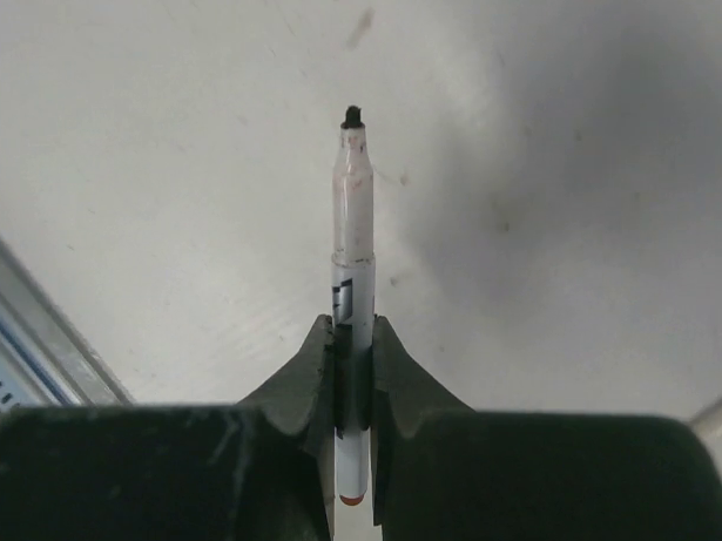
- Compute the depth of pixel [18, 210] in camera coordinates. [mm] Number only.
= 249
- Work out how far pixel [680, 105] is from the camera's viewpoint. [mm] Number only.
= 143
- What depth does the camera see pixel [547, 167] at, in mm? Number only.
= 161
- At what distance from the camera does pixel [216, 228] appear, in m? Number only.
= 0.213
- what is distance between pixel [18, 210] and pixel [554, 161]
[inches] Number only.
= 10.7
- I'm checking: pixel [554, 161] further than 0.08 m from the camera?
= Yes.
